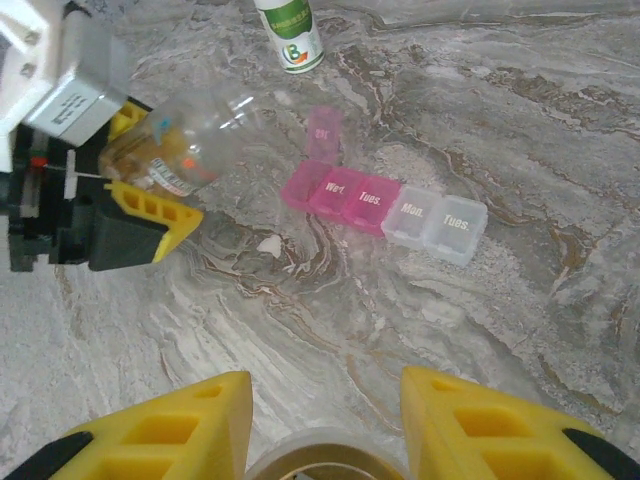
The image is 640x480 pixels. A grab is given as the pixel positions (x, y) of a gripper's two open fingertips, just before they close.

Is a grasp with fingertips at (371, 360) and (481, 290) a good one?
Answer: No

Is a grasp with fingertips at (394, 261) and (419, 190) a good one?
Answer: Yes

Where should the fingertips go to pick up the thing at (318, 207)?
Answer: [[355, 262], [393, 171]]

